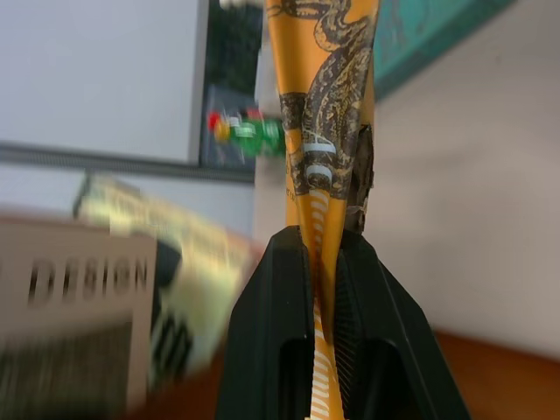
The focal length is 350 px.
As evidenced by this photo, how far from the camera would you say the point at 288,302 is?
0.208ft

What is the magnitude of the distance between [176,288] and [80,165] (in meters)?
0.716

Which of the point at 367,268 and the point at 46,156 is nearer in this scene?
the point at 367,268

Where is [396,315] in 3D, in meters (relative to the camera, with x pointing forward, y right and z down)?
(0.064, 0.021, 0.019)

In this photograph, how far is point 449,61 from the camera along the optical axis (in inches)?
13.34

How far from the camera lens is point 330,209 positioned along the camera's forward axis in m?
0.074

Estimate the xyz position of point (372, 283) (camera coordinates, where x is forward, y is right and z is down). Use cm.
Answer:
(6.8, 1.8, 1.4)

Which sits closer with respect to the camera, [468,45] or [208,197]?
[468,45]

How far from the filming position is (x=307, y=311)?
62 millimetres

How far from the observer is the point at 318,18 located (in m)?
0.072

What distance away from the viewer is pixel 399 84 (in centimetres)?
39.4

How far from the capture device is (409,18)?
345mm

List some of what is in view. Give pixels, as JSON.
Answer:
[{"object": "pale books", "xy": [106, 280]}]

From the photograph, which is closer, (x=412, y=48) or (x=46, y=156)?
(x=412, y=48)

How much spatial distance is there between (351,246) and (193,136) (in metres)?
0.898

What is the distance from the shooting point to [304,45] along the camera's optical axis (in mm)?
74

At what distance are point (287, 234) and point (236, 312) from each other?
2.2 centimetres

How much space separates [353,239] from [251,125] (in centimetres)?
46.4
